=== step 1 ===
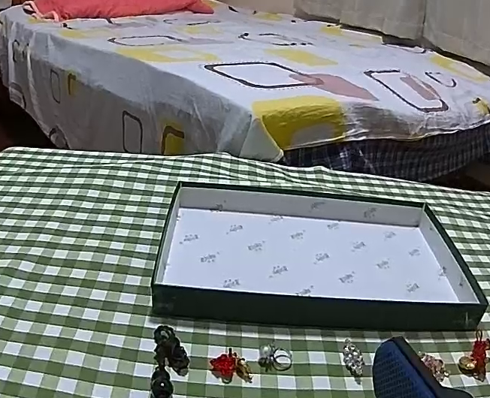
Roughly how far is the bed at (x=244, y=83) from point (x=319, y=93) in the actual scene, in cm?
15.5

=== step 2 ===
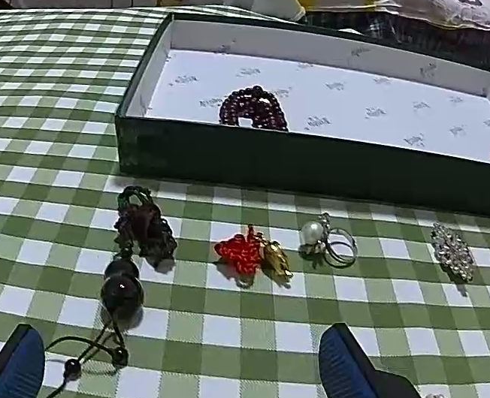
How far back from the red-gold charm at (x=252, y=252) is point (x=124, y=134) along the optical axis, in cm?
3.1

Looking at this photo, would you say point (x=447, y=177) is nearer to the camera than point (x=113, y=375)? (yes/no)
No.

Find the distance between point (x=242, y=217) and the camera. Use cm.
23.3

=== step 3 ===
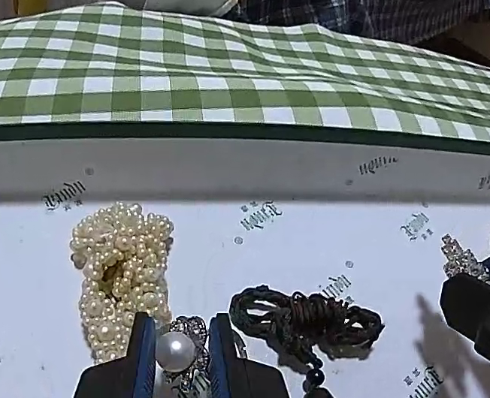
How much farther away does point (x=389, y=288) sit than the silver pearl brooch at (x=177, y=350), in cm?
5.2

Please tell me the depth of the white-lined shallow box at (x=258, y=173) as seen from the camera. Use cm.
18.2

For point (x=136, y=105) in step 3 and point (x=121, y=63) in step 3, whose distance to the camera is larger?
point (x=121, y=63) in step 3

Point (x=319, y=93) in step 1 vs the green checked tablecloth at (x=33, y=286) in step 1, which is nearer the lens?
green checked tablecloth at (x=33, y=286) in step 1

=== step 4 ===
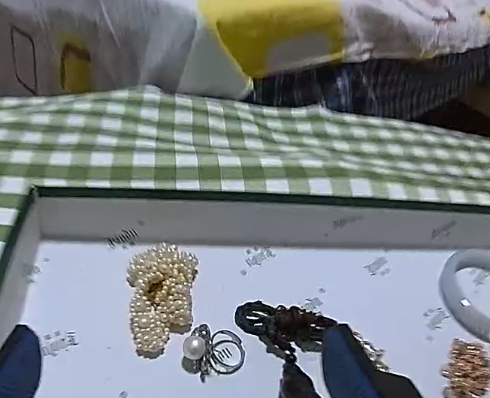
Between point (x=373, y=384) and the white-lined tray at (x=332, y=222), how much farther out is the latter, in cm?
17.6

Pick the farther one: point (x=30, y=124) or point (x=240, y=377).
point (x=30, y=124)

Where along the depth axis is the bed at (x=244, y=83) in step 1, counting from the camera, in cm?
93.0

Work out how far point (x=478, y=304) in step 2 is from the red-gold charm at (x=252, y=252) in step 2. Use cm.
11.7

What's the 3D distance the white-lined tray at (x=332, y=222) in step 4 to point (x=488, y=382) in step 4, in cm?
12.9

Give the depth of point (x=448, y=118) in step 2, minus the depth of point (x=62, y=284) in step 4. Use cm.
14.8

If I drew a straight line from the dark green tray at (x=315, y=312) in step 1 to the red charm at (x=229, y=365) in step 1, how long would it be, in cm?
9.7

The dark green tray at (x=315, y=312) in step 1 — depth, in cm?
40.6

